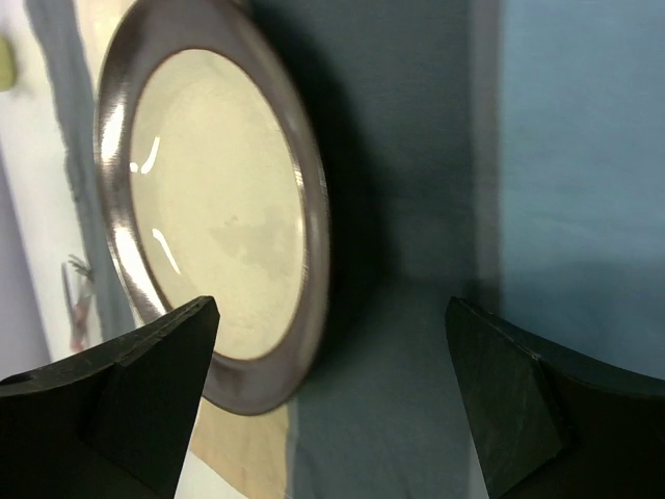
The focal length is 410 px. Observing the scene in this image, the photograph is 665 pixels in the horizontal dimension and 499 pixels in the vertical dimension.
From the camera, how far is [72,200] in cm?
43.0

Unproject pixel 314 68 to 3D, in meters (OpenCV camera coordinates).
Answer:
(-0.006, -0.073, 0.166)

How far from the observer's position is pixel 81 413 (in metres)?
0.07

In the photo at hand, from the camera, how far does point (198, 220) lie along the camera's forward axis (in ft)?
0.80

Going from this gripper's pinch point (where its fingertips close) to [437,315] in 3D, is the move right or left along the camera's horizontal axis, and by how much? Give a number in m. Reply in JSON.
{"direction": "right", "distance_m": 0.041}

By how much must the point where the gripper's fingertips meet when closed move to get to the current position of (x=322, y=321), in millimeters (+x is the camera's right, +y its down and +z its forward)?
(-3, 9, 18)

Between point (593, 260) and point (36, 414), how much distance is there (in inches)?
5.27

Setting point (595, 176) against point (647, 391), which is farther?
point (595, 176)

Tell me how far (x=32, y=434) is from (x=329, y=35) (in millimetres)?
153

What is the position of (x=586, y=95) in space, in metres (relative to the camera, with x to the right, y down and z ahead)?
(0.070, -0.041, 0.109)

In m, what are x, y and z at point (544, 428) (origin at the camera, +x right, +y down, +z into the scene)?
(0.042, 0.035, 0.078)

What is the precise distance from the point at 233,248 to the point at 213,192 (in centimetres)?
3.3

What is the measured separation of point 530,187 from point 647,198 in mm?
29

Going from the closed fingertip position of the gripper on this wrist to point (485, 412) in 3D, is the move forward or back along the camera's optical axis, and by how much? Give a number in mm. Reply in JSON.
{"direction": "back", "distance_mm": 40}

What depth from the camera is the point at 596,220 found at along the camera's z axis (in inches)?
4.48

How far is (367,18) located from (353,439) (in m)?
0.18

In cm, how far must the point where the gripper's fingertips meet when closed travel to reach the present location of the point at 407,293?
3.4

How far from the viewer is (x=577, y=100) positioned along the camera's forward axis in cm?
11.1

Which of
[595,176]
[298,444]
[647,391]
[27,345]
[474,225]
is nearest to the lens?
[647,391]

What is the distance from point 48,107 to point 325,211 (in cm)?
41.5

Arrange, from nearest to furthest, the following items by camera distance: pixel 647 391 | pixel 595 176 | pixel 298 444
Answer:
pixel 647 391 < pixel 595 176 < pixel 298 444

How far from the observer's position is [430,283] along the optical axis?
0.505 ft

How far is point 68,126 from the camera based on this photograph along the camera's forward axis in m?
0.38

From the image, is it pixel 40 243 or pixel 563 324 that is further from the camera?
pixel 40 243

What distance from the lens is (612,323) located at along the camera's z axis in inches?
4.58

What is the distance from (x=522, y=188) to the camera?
125 mm

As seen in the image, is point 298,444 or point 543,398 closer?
point 543,398
